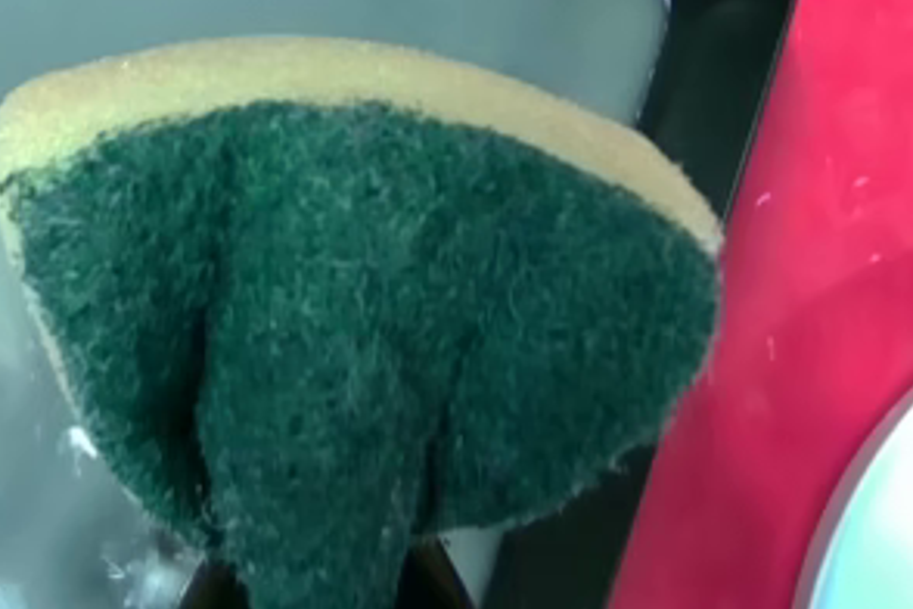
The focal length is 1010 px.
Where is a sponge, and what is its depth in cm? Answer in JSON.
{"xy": [367, 259], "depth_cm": 6.7}
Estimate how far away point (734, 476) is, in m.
0.213
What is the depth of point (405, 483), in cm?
7.3
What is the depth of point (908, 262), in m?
0.219
